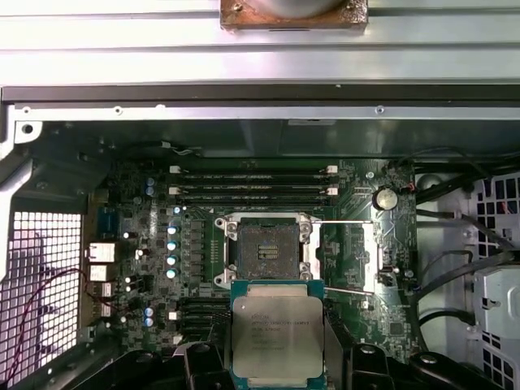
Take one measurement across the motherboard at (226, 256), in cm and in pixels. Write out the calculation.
Actual span ≈ 28.4 cm
Edges: (122, 254), (417, 260)
Span in the image = √((417 - 122)² + (260 - 254)²) = 295 px
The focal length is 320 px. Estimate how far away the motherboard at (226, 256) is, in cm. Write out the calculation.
Depth = focal length × actual span / span in the image = 320 × 28.4 / 295 = 30.8 cm
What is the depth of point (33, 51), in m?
0.343
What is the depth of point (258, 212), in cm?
31.2
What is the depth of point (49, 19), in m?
0.346
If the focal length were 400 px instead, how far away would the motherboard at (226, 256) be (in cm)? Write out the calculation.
Depth = focal length × actual span / span in the image = 400 × 28.4 / 295 = 38.5 cm
